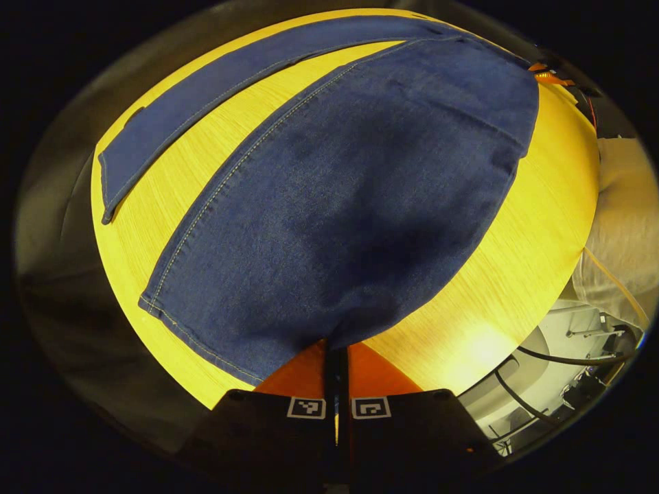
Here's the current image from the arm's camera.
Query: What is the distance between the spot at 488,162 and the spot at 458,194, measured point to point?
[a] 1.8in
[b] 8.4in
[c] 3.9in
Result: [a] 1.8in
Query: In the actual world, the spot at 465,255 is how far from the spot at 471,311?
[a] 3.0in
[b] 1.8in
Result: [b] 1.8in
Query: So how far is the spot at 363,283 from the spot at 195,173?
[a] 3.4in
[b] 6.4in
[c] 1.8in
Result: [b] 6.4in
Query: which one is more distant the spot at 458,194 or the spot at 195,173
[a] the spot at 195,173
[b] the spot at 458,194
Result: [a] the spot at 195,173
